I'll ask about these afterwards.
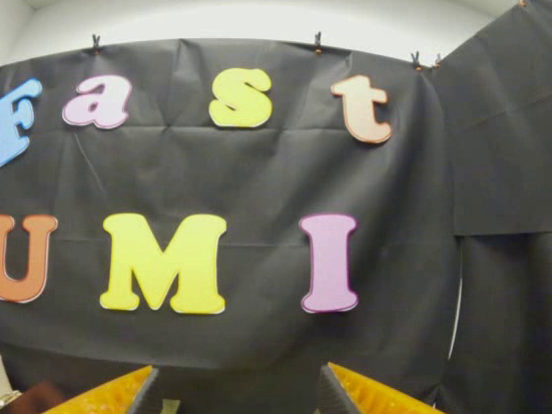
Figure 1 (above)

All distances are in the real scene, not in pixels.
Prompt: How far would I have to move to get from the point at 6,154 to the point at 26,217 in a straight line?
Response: Roughly 27.9 cm

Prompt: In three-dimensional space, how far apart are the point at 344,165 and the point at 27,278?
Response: Roughly 102.1 cm

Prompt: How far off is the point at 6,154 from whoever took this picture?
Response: Roughly 78.4 cm

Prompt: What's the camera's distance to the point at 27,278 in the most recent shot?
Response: Roughly 72.1 cm

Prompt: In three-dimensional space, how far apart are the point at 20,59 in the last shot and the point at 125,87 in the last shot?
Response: Roughly 73.7 cm

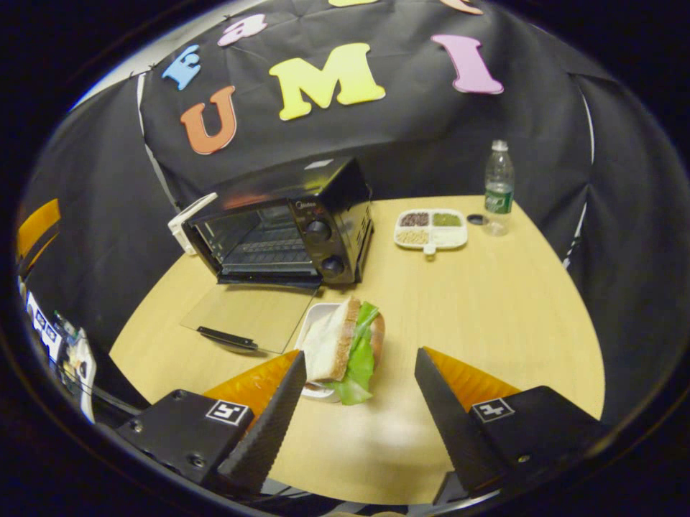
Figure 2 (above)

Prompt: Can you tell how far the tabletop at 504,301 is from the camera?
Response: Roughly 28.4 cm

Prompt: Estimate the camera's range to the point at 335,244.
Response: Roughly 34.3 cm

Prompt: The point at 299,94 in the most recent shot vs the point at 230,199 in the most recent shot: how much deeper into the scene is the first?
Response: Roughly 14.5 cm

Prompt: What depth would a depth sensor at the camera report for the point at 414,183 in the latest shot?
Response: Roughly 65.8 cm

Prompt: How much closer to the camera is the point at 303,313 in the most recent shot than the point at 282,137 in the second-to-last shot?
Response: 57.0 cm

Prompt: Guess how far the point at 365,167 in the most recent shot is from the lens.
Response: Roughly 66.4 cm

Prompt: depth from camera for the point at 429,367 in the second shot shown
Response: Roughly 11.6 cm

